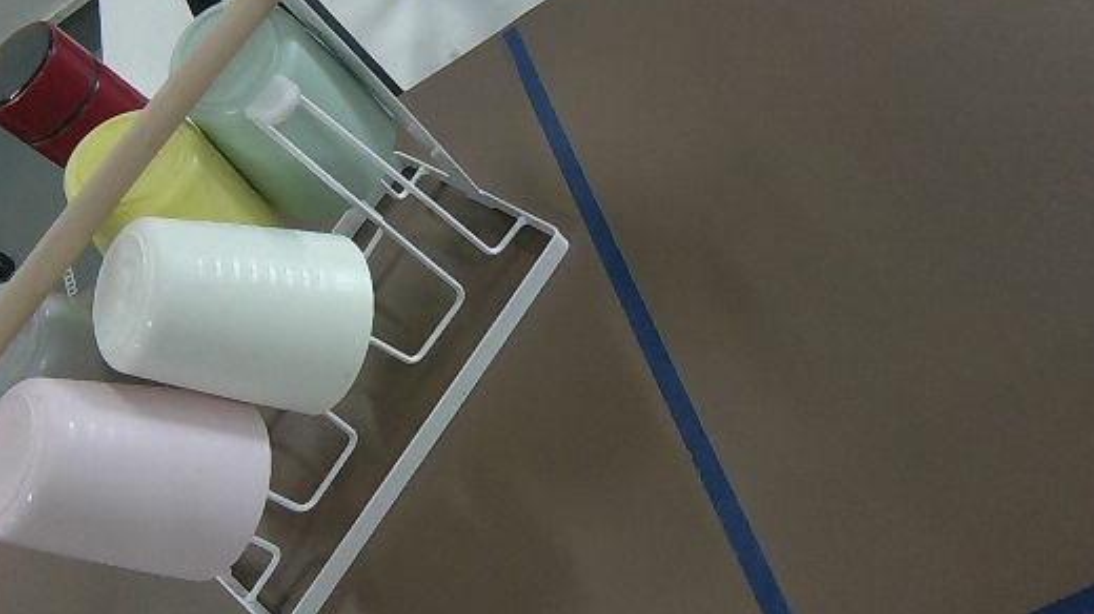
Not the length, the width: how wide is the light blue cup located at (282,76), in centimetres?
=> 8.5
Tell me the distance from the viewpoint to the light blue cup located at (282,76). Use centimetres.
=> 37.4
